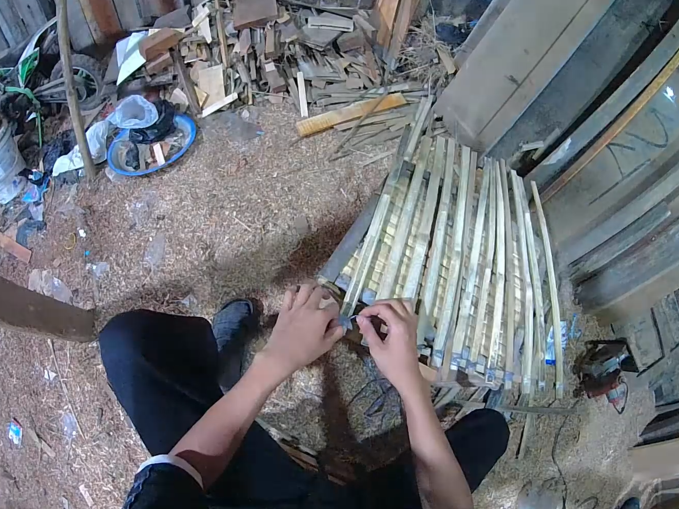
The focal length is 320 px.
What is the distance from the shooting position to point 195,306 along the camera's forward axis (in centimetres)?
83.2

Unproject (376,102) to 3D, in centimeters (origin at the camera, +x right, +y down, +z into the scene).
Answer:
(15.3, -62.8, 119.4)

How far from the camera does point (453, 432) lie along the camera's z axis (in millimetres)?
625

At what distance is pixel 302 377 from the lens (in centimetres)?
81.0

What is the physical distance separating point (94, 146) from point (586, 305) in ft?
6.92

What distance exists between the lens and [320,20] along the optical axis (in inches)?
47.25

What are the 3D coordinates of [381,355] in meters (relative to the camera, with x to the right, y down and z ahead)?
(0.061, 0.146, 0.440)

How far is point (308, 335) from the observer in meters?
0.43

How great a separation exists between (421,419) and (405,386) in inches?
2.12

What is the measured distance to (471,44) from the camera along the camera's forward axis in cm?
113.1

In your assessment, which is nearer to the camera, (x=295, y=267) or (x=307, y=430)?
(x=307, y=430)

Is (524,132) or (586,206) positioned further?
(524,132)

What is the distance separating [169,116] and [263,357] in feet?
3.79

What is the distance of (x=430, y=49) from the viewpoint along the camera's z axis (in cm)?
126.6

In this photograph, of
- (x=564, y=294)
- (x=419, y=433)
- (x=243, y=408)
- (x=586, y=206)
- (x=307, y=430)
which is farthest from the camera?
(x=564, y=294)

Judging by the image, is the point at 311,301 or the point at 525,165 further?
the point at 525,165

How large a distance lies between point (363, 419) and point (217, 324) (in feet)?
1.52

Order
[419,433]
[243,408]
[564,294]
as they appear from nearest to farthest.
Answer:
[243,408] < [419,433] < [564,294]

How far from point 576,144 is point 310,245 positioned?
998 mm

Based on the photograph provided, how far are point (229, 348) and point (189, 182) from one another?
0.66 m

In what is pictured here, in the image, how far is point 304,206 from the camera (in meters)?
1.01

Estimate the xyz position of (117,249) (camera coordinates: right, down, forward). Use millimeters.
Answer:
(-762, -20, 894)

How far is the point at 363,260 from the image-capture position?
0.56 metres
